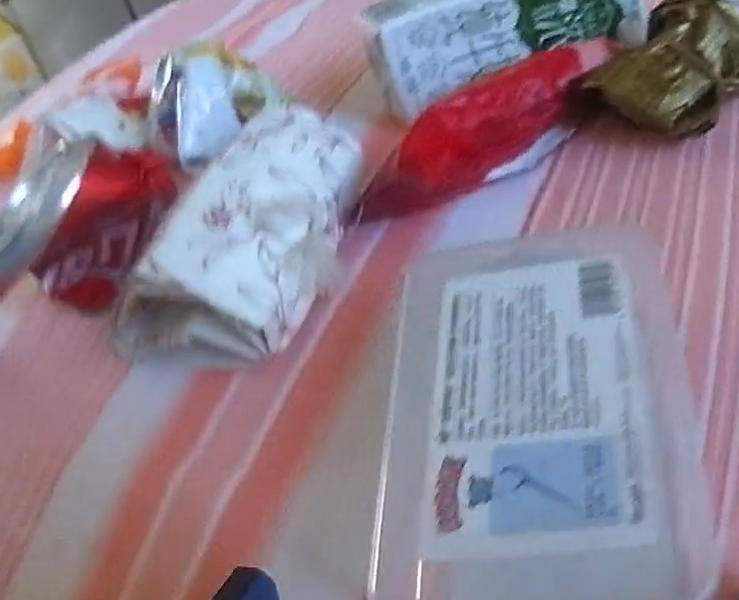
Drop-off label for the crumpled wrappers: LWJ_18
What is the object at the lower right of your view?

It is a clear plastic container with a printed label.

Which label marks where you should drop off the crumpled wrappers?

The crumpled wrappers should go to LWJ_18.

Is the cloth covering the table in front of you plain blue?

No, it's pink and orange striped

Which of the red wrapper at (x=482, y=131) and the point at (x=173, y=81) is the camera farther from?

The point at (x=173, y=81) is further.

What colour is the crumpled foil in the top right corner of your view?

Olive gold

